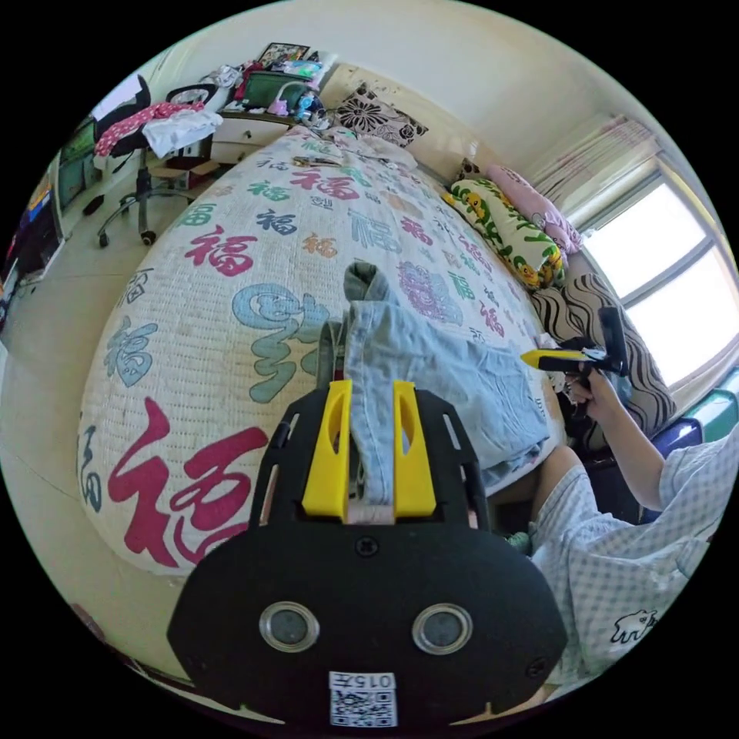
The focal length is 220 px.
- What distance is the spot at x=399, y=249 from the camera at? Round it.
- I'd estimate 55 cm.
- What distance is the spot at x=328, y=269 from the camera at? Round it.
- I'd estimate 39 cm.
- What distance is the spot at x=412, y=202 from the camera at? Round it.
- I'd estimate 82 cm.
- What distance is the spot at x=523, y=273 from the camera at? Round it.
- I'd estimate 120 cm.
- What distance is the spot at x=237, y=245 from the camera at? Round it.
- I'd estimate 31 cm.
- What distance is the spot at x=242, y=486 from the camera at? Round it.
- I'd estimate 19 cm.
